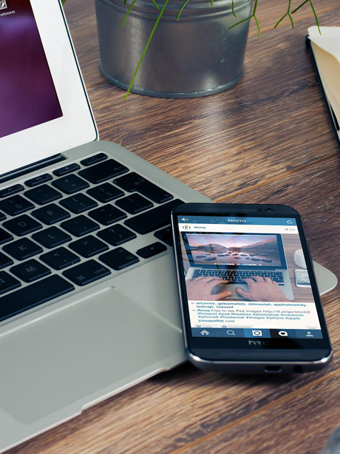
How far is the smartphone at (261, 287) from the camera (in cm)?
68.6
